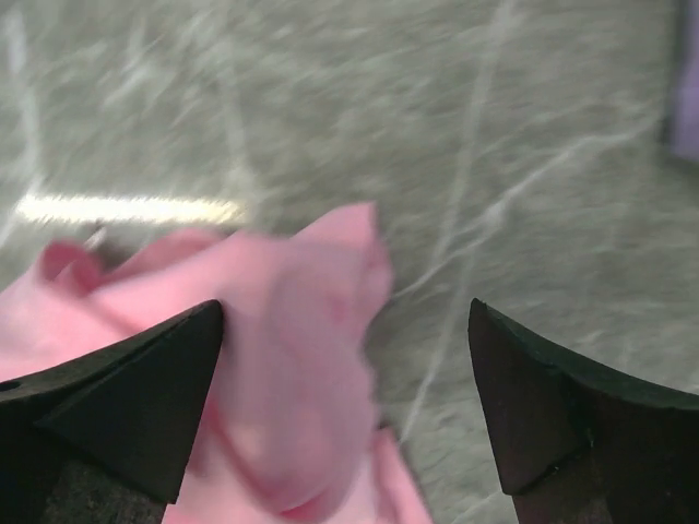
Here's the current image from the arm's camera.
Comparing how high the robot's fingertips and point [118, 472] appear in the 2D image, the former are higher.
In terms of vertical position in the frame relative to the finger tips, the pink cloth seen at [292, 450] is further down.
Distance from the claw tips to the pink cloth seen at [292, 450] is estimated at 5.4 centimeters.
